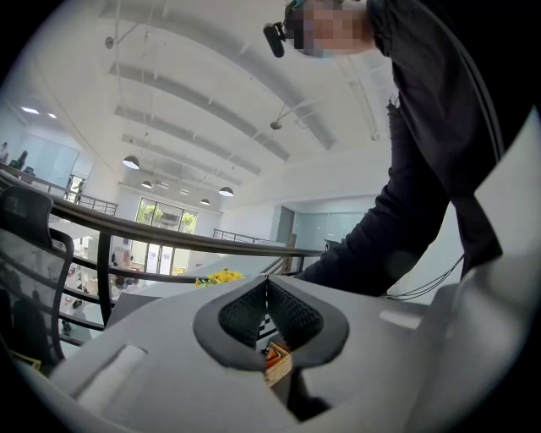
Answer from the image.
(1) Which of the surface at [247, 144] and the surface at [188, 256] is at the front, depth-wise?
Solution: The surface at [247, 144] is in front.
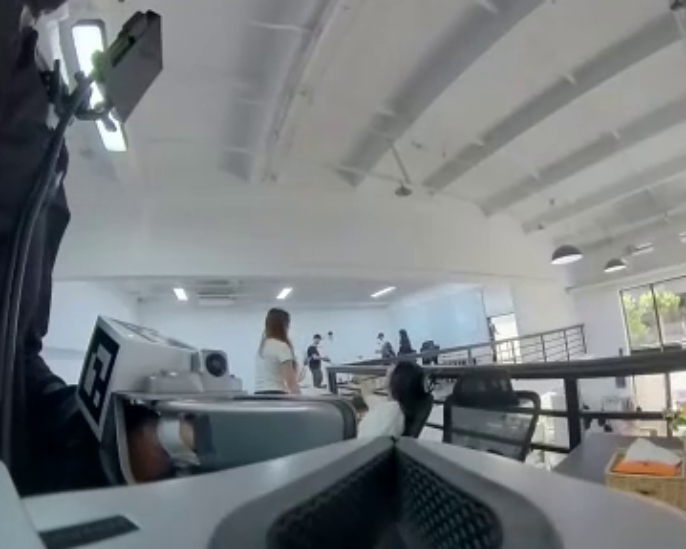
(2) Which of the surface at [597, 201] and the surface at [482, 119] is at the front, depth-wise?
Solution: The surface at [482, 119] is in front.
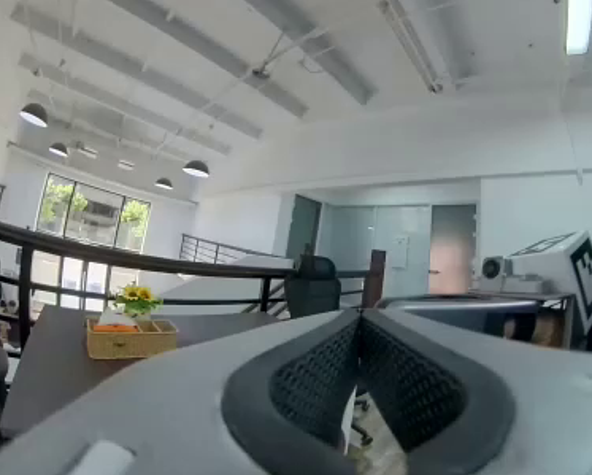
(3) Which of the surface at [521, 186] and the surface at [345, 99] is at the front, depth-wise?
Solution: The surface at [521, 186] is in front.
